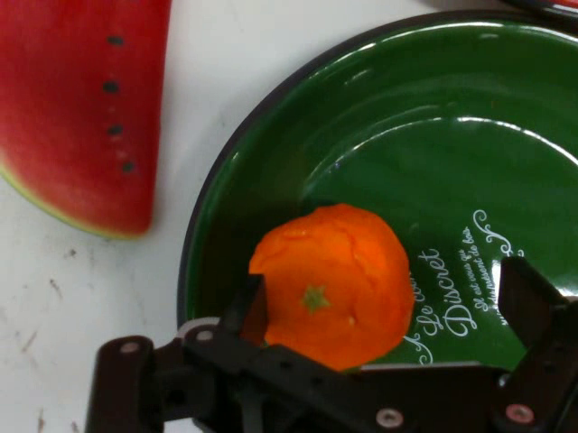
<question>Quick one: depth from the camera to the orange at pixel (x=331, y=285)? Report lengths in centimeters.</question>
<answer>18.0 centimeters</answer>
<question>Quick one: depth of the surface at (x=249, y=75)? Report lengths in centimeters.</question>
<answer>23.5 centimeters</answer>
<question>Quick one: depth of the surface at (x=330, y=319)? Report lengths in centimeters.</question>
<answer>18.0 centimeters</answer>
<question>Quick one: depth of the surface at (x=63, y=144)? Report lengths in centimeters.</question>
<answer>21.0 centimeters</answer>
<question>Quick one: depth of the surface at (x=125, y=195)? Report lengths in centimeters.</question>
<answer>22.3 centimeters</answer>
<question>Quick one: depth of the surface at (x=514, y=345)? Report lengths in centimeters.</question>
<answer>22.9 centimeters</answer>
